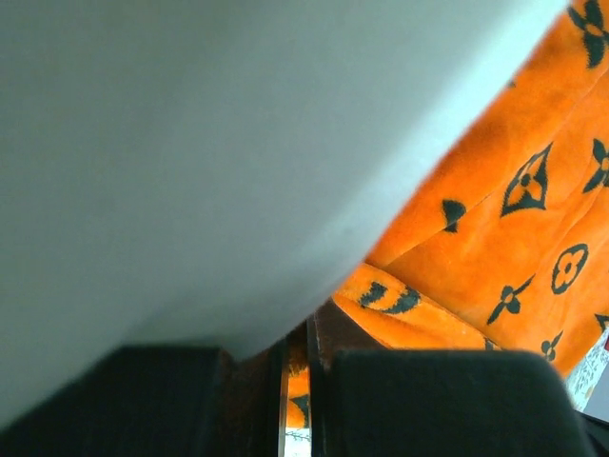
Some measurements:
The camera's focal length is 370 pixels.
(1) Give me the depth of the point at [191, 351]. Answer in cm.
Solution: roughly 3.5 cm
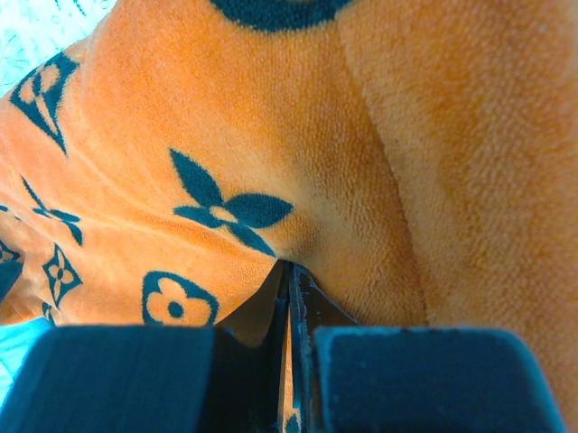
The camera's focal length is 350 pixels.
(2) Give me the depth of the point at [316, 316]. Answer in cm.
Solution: roughly 8.6 cm
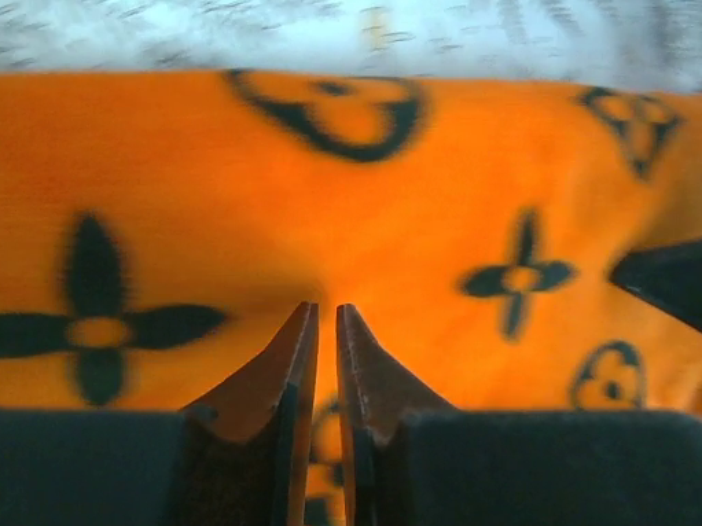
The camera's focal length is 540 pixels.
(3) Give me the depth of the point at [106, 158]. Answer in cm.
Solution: roughly 12.0 cm
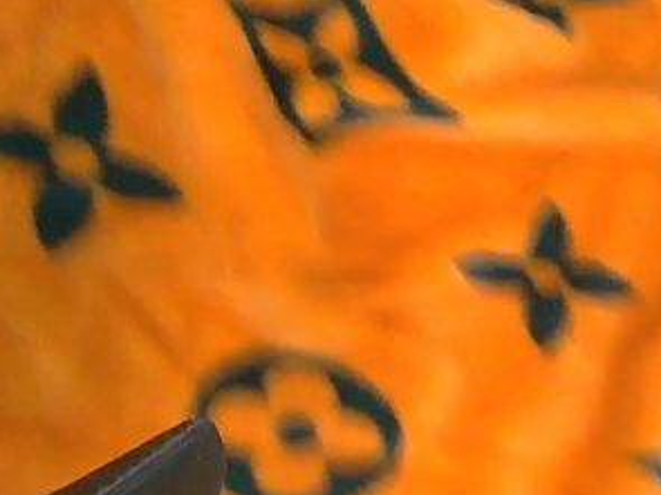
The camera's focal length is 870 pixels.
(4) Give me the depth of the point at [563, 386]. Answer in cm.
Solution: roughly 27.7 cm
